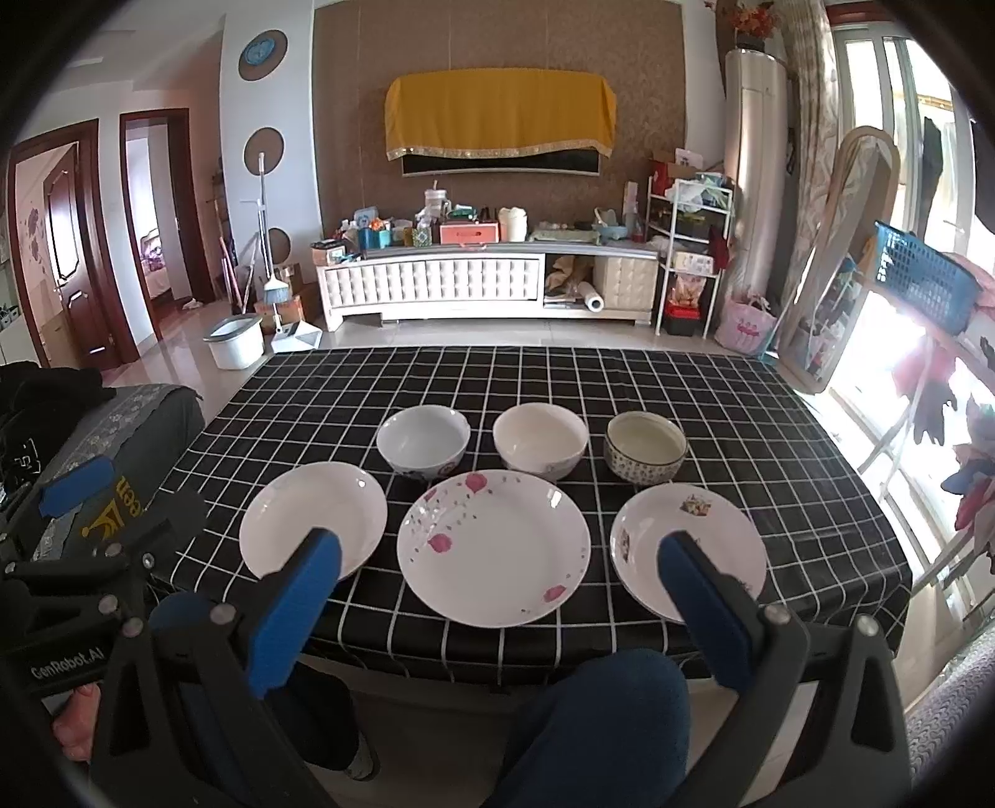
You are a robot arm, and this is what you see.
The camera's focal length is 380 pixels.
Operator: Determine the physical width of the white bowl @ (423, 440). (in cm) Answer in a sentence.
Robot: From the image, the width of the white bowl @ (423, 440) is estimated at 11 cm.
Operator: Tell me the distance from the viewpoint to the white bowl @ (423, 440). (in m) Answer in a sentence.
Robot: Along the camera's viewing axis, the white bowl @ (423, 440) is 0.49 m out.
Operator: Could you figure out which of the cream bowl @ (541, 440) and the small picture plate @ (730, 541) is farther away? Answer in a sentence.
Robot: In terms of distance to the camera, between the cream bowl @ (541, 440) and the small picture plate @ (730, 541) the larger belongs to the cream bowl.
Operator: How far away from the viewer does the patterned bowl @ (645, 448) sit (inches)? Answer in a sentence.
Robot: The z-distance from the camera to the patterned bowl @ (645, 448) is 18 in.
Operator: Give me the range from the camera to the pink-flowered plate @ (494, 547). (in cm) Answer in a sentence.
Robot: In camera coordinates, the pink-flowered plate @ (494, 547) has a depth of 39 cm.
